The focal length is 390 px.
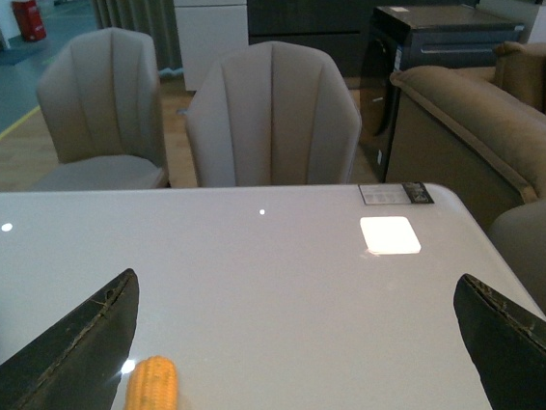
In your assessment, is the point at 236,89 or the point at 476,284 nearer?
the point at 476,284

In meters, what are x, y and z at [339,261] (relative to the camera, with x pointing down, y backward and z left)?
(0.093, -0.636, -0.108)

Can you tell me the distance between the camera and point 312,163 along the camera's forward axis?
1.14m

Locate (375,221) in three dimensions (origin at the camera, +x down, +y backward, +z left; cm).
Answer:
(3.1, -73.1, -19.4)

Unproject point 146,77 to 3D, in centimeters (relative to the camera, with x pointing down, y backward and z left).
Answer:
(-44.7, -132.6, 44.5)

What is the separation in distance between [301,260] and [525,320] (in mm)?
561

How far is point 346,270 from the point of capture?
0.62 meters

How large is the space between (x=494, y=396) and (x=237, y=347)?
439 mm

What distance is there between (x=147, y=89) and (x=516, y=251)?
3.956 ft

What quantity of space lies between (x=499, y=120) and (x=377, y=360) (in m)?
1.00

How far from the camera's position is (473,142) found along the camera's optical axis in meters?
1.24

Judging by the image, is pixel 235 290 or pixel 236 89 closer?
pixel 235 290

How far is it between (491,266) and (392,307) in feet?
0.67

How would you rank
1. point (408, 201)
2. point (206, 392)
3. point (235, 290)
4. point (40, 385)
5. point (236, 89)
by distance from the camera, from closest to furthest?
point (40, 385)
point (206, 392)
point (235, 290)
point (408, 201)
point (236, 89)

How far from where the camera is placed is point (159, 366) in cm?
37.7

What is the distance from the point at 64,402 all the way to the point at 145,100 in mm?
1428

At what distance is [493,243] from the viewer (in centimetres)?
69.7

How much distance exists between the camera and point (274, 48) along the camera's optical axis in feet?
3.40

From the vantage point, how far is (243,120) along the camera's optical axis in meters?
1.08

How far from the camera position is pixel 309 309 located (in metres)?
0.55

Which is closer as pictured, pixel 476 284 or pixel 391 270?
pixel 476 284

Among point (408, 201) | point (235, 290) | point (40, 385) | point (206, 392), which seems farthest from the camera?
point (408, 201)

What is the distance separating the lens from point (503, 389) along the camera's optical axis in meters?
0.08
